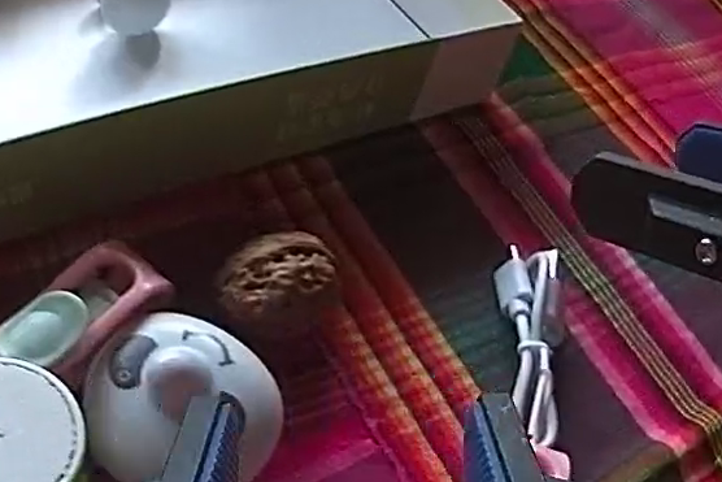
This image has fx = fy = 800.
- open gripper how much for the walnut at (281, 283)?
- Around 28 millimetres.
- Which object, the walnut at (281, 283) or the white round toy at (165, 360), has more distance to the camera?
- The walnut.
